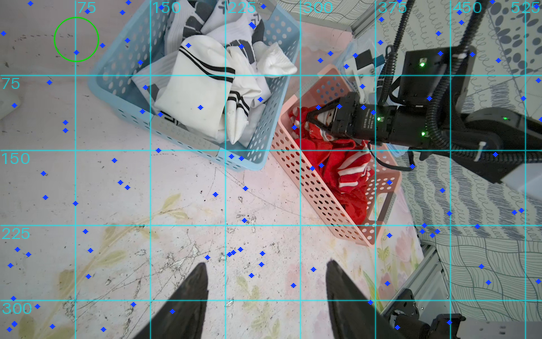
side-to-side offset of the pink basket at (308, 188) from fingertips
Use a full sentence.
In the left-right direction, the pink basket at (308, 188) is displaced from the claw by 3.1in right.
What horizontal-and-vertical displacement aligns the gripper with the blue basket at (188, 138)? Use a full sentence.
To point right at the blue basket at (188, 138), I need to shift 3.6in left and 0.6in up.
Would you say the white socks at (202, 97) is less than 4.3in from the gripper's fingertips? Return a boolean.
False
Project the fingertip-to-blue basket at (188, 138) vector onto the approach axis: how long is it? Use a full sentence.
Along where the gripper points, the separation between its tips and the blue basket at (188, 138) is 5.9in.
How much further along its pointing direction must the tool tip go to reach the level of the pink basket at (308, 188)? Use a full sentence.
The axial distance from the jaws to the pink basket at (308, 188) is 9.5in.
